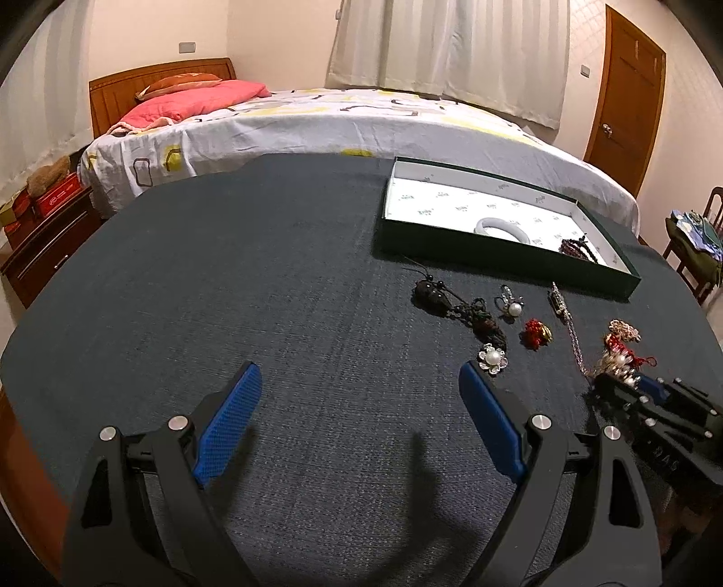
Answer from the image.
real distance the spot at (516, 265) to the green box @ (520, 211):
7.0 inches
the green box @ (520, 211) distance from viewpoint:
14.1 inches
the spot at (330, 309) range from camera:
8.0 inches
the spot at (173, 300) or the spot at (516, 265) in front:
The spot at (173, 300)
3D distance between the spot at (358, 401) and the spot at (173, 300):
6.9 inches
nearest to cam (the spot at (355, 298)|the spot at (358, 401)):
The spot at (358, 401)
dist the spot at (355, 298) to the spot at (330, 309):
0.9 inches
